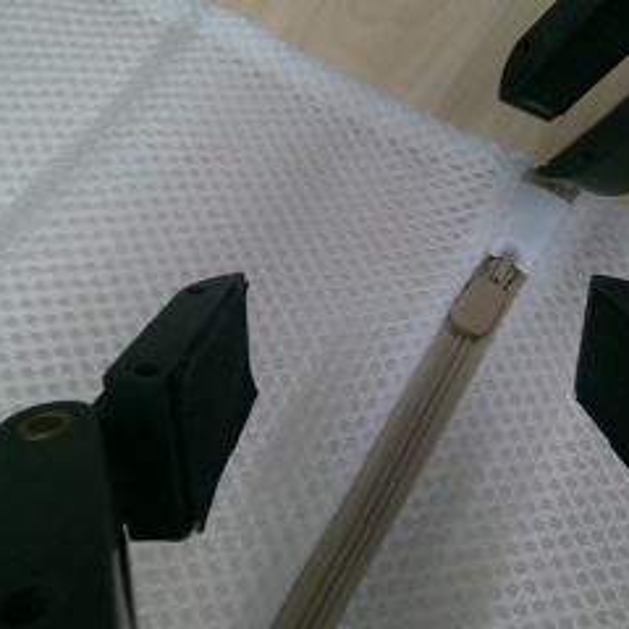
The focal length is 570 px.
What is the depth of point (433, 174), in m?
0.168
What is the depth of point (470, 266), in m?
0.158
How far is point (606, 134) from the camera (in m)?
0.129
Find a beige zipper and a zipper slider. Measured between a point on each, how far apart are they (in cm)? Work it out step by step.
Beige zipper: at (376, 499), depth ~ 13.4 cm
Zipper slider: at (483, 300), depth ~ 15.3 cm
Difference in the image plane ~ 5.5 cm
Depth difference = 15.3 - 13.4 = 1.9 cm
Total distance = sqrt(difference in the image plane**2 + depth difference**2) = sqrt(5.5**2 + 1.9**2) = 5.8 cm
